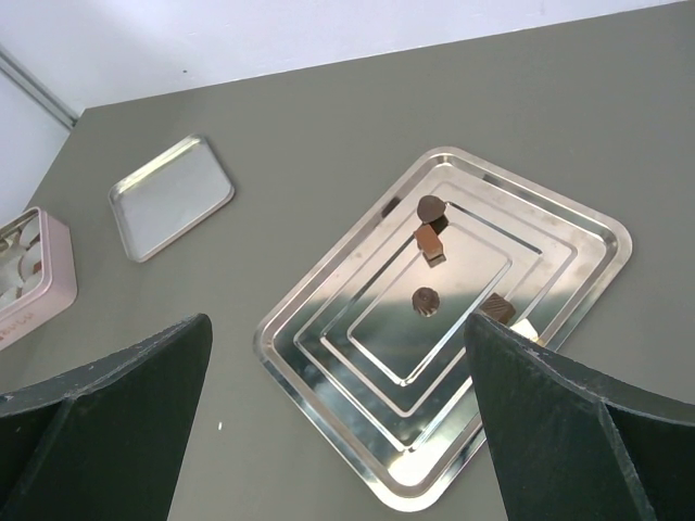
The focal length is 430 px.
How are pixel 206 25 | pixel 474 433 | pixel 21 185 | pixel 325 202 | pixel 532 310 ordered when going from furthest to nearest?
1. pixel 21 185
2. pixel 206 25
3. pixel 325 202
4. pixel 532 310
5. pixel 474 433

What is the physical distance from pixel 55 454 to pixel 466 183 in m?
0.496

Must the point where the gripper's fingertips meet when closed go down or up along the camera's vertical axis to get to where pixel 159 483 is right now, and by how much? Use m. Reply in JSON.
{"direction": "down", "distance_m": 0.036}

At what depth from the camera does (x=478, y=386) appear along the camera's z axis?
13.6 centimetres

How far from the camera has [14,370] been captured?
588mm

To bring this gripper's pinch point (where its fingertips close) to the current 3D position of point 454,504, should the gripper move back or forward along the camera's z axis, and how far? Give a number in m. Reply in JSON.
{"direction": "forward", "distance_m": 0.205}

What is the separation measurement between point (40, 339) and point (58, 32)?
1.782 ft

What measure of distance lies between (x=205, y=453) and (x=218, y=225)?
30.3 centimetres

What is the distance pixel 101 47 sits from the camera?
75.9 cm

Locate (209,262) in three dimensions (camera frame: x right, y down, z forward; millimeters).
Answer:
(-187, -3, 575)

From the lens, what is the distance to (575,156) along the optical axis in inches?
18.99

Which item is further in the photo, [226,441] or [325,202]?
[325,202]

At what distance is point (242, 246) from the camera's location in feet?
1.870

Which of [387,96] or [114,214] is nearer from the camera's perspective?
[387,96]

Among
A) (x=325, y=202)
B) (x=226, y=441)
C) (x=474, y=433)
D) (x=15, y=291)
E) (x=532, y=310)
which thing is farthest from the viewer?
(x=15, y=291)

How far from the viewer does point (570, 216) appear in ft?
1.451

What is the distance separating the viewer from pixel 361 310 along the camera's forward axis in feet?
1.540

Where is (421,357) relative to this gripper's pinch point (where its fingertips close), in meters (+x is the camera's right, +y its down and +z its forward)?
(0.078, 0.073, 0.274)

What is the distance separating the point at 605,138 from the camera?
0.482m

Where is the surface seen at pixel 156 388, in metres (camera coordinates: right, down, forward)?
(-0.047, 0.031, 0.105)

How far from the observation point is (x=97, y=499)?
80 mm

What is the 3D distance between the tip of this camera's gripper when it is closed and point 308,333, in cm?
33.3

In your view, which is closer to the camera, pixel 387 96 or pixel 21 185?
pixel 387 96

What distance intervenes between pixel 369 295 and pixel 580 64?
1.352 feet

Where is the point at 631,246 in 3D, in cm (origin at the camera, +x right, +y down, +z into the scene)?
(27.1, -1.6, 40.2)

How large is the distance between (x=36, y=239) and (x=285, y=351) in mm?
493

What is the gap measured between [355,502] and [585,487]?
350 mm
